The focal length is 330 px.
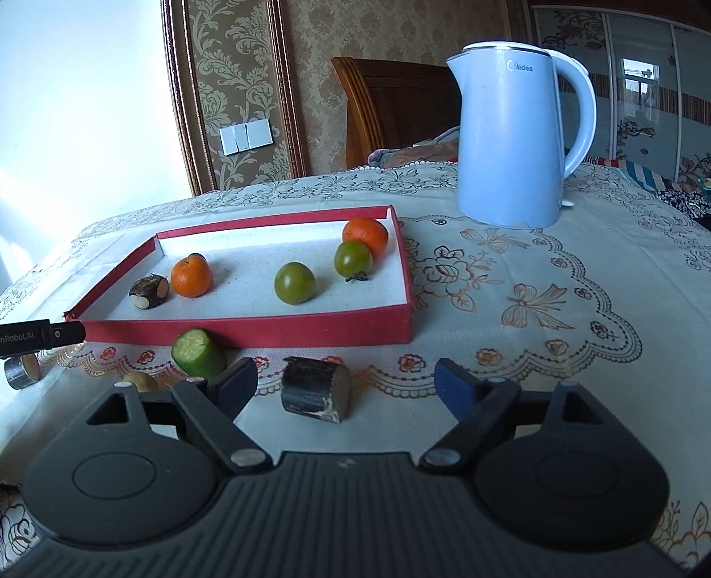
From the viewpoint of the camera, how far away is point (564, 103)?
2.45 metres

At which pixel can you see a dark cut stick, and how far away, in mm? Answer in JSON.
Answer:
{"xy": [317, 395], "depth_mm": 160}

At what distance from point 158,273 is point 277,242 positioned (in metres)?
0.16

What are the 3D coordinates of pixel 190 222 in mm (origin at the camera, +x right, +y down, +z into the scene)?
(-263, -101, 520)

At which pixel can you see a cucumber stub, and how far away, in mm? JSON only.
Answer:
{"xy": [199, 351], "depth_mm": 201}

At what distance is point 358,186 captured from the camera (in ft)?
1.87

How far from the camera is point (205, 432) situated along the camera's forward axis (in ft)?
0.21

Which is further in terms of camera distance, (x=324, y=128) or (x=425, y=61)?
(x=425, y=61)

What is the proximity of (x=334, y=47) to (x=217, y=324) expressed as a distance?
1.29 m

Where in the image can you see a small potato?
[140, 381]

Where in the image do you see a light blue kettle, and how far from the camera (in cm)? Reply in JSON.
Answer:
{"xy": [511, 142], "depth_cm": 32.7}

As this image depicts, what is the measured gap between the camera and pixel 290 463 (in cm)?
5.4

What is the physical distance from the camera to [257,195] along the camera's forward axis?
60.8 cm

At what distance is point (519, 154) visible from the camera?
0.33 metres

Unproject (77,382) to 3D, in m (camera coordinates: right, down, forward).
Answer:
(-0.235, 0.089, 0.211)

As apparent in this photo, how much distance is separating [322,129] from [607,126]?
9.822 ft

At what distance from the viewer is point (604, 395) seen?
148mm

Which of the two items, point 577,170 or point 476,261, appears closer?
point 476,261

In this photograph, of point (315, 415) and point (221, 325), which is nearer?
point (315, 415)

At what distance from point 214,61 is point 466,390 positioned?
108.3 centimetres

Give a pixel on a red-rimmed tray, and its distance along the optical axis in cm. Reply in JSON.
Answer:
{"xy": [276, 331], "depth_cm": 22.0}

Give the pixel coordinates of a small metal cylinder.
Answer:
(22, 374)

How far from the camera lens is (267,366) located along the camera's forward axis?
0.22 meters
